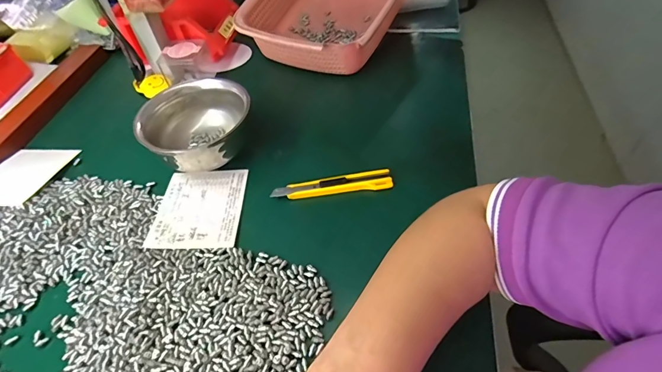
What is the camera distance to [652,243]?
0.20m

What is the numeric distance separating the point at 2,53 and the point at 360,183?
1.796 ft

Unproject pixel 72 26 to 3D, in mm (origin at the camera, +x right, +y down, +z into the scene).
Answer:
(-427, -263, 621)

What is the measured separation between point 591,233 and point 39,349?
17.08 inches

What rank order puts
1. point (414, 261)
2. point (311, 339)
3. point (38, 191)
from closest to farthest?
point (414, 261), point (311, 339), point (38, 191)

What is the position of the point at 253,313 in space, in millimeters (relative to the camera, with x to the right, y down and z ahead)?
(-67, 110, 325)

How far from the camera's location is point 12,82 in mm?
549

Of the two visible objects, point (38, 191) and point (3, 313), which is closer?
point (3, 313)

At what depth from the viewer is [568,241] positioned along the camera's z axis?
0.23m

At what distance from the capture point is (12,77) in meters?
0.55

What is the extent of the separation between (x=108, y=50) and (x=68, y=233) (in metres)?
0.38

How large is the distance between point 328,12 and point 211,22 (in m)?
0.20

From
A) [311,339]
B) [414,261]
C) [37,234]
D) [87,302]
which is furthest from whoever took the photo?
[37,234]

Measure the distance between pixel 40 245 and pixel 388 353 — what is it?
1.218 ft

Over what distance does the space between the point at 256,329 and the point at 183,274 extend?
9.2 cm

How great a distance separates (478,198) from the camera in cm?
29.7

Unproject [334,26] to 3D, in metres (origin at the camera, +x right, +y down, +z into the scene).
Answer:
(0.005, -0.260, 0.615)

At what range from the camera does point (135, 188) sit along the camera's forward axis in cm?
43.5

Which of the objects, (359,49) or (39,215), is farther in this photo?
(359,49)

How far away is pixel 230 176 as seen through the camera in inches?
17.19

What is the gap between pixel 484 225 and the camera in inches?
10.94

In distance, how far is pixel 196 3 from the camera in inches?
24.03

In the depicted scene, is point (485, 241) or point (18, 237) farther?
point (18, 237)
